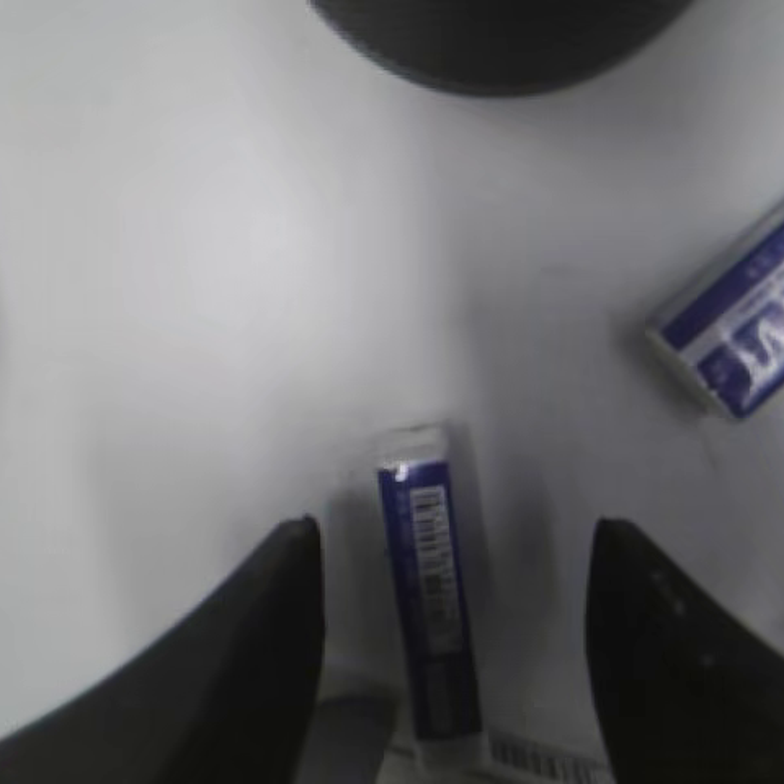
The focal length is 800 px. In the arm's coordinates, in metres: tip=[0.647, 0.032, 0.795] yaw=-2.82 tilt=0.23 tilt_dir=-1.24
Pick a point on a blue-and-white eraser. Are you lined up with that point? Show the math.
Blue-and-white eraser: at (428, 605)
Where the gripper would land: (454, 585)
Offset right in the image ≈ -0.003 m
Offset up in the image ≈ -0.003 m
Image right, in the arm's axes = (cos(yaw), sin(yaw)) = (cos(-2.82), sin(-2.82)) = (-0.949, -0.316)
Image up, in the arm's axes = (-sin(yaw), cos(yaw)) = (0.316, -0.949)
Move = offset right × image right + offset up × image up = -0.003 × (-0.949, -0.316) + (-0.003) × (0.316, -0.949) = (0.002, 0.004) m
New position = tip + move = (0.647, 0.032) + (0.002, 0.004) = (0.649, 0.036) m
Length of the move = √(0.002² + 0.004²) = 0.004 m
Lined up (within 0.02 m)? 0.004 < 0.02, so yes
